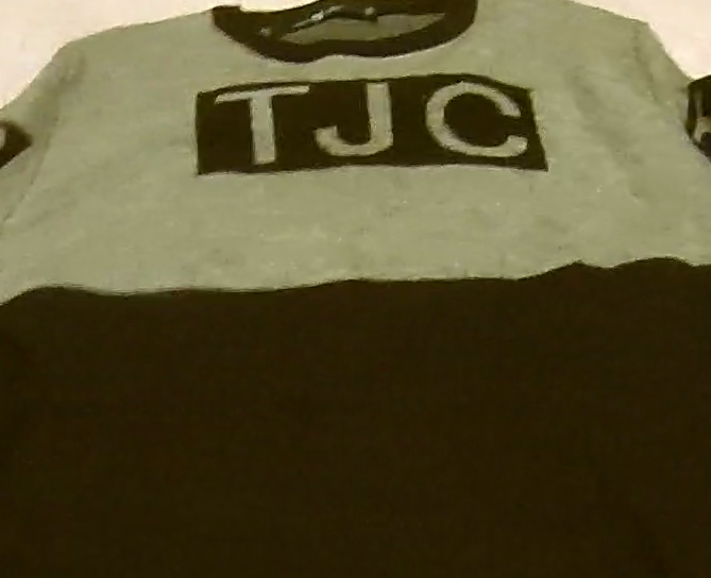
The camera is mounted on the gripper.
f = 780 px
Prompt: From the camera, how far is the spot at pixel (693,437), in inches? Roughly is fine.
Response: About 9 inches

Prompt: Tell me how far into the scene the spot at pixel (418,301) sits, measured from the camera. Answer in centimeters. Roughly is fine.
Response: About 28 centimeters

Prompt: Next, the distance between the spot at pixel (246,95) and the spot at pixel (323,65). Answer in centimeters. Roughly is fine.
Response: About 4 centimeters

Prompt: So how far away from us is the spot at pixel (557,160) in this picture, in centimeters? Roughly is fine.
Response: About 33 centimeters

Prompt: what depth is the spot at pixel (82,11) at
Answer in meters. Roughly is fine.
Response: About 0.44 meters

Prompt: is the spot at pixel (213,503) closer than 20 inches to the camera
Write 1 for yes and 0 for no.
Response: 1

